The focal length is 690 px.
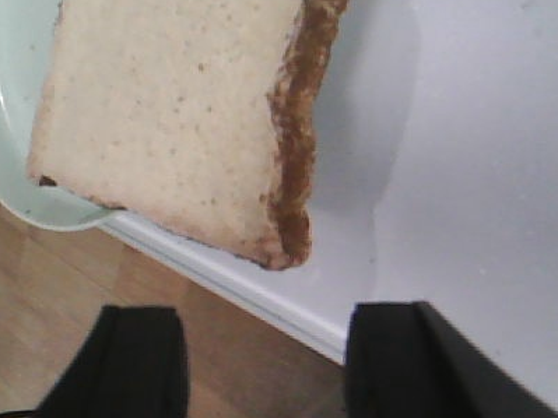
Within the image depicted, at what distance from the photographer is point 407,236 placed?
196 millimetres

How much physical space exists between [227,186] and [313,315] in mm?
56

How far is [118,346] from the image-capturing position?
0.106 m

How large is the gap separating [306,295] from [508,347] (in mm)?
63

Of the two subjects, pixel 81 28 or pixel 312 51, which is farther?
pixel 81 28

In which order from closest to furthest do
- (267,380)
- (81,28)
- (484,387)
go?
(484,387) < (81,28) < (267,380)

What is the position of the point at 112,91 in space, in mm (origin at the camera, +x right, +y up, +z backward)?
(-53, 37, -215)

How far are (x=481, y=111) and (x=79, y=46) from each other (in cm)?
13.0

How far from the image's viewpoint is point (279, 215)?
17.9 centimetres

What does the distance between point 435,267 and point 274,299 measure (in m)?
0.057

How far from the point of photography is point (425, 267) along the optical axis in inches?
7.60

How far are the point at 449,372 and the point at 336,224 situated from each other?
0.380 feet

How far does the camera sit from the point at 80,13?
0.733 ft

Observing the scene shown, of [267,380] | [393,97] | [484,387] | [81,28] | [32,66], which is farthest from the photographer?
[267,380]

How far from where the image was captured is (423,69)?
193 millimetres

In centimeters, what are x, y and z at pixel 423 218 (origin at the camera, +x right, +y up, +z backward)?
(4.0, -0.3, -19.3)

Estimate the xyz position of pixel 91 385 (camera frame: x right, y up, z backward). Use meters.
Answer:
(-0.026, -0.024, -0.097)

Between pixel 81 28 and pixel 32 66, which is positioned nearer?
pixel 81 28

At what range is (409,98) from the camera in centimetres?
19.6

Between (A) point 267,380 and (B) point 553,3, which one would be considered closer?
(B) point 553,3

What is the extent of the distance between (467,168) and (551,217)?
0.080 ft

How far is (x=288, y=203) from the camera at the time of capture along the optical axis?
18.0cm

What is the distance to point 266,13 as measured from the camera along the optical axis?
0.573ft
